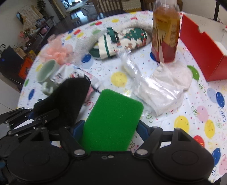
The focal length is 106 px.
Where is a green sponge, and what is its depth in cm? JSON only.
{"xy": [113, 121], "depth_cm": 13.0}
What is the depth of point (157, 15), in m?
0.151
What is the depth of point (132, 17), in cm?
40.9
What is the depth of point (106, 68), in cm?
29.3
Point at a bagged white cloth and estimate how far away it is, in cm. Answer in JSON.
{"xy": [163, 91], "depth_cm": 19.4}
